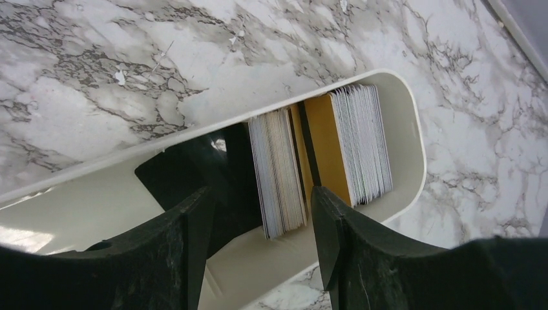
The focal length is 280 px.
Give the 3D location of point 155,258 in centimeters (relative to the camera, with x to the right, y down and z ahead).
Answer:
(-3.2, 2.7, 7.4)

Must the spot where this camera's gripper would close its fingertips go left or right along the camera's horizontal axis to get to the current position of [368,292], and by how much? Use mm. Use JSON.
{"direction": "right", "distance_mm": 28}

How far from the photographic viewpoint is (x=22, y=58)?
16.2cm

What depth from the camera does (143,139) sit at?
0.634ft

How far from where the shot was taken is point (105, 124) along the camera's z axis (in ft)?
0.60

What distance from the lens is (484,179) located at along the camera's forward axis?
0.39 m

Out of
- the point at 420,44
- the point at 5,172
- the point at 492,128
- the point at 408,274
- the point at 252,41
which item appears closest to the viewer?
the point at 408,274

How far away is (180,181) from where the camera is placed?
200 millimetres

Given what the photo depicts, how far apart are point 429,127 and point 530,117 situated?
0.24 m

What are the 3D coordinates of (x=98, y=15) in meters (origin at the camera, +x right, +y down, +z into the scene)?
(-0.113, -0.091, 0.177)

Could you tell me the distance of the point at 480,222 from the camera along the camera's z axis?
39.0 centimetres

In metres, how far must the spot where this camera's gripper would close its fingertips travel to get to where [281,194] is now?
0.04

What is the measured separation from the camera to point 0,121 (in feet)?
0.52

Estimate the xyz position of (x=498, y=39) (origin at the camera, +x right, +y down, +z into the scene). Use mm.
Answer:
(306, -162, 381)

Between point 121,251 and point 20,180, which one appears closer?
point 121,251

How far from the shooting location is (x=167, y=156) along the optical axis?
195 mm

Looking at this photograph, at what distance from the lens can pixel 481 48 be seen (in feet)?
1.20

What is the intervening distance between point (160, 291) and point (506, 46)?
515 millimetres

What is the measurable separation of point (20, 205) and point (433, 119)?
0.38 metres

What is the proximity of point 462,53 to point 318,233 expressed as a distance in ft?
1.13

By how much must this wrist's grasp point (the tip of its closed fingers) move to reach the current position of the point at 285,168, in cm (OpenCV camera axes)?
(1.3, -1.1, 4.0)

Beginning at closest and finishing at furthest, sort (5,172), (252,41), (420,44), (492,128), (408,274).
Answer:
(408,274), (5,172), (252,41), (420,44), (492,128)

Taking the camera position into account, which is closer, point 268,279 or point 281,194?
point 268,279

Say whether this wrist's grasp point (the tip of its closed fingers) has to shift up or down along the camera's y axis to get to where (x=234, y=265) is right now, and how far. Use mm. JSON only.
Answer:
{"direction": "down", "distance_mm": 58}

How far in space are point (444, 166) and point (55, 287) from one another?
38.8 centimetres

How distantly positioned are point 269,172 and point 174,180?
69 mm
